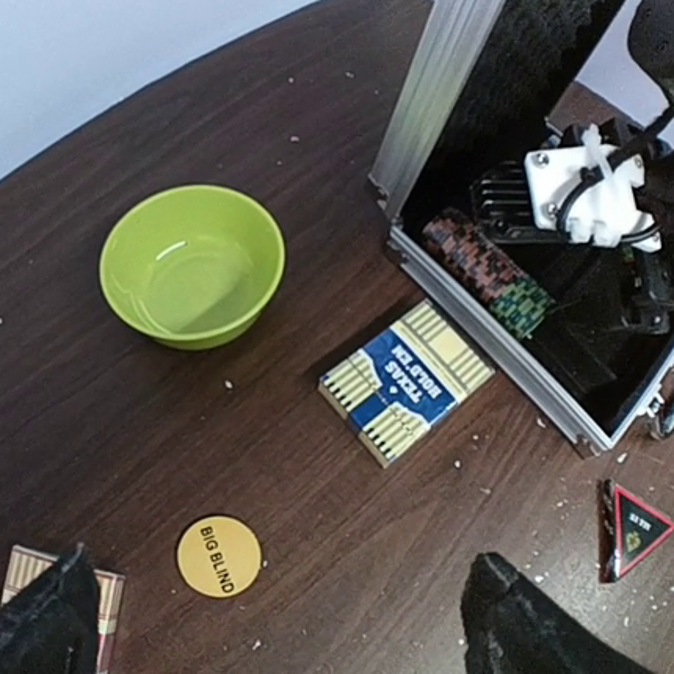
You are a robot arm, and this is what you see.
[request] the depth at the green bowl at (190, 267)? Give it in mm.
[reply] Approx. 360 mm
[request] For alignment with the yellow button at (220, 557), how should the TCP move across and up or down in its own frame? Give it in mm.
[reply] Left: 34 mm and down: 153 mm
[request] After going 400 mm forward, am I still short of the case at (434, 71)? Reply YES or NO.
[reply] NO
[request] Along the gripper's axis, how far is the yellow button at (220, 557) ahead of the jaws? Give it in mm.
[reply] Approx. 132 mm
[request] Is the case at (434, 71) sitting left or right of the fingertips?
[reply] Right
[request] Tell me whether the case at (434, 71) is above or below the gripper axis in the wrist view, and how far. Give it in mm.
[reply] Up: 99 mm
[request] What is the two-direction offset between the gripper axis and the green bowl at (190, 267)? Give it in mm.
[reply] Left: 62 mm and down: 32 mm
